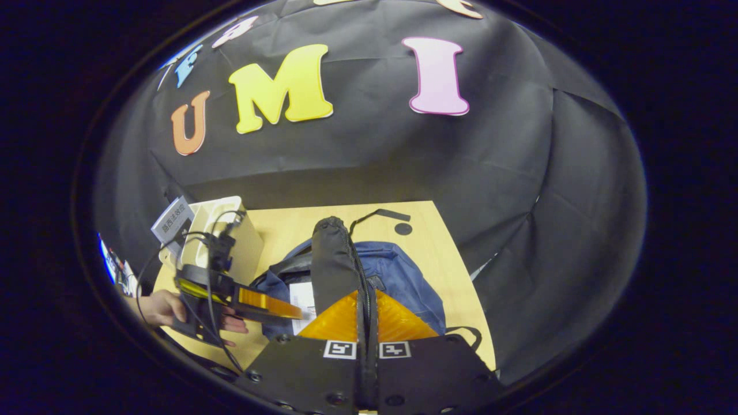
Quick one: the point at (x=515, y=280) or the cream bookshelf box at (x=246, y=244), which is farther out from the camera? -> The point at (x=515, y=280)
I want the depth gap: how far behind the blue schoolbag at (x=398, y=276) is the point at (x=444, y=196) (millimetres)? -> Around 217 mm
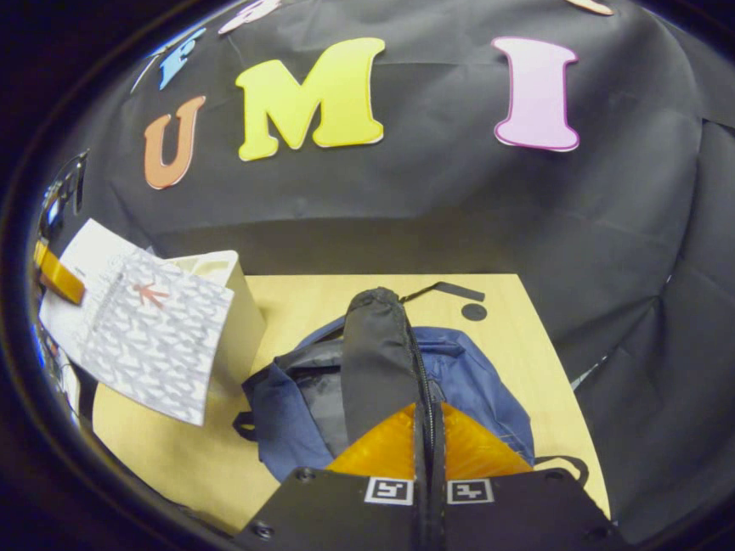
Quick one: the shared schoolbag at (x=398, y=375) or the point at (x=472, y=253), which is farther out from the camera? -> The point at (x=472, y=253)
I want the depth gap: how far behind the point at (x=491, y=475) is the point at (x=497, y=318) (millimetres)? -> Around 472 mm
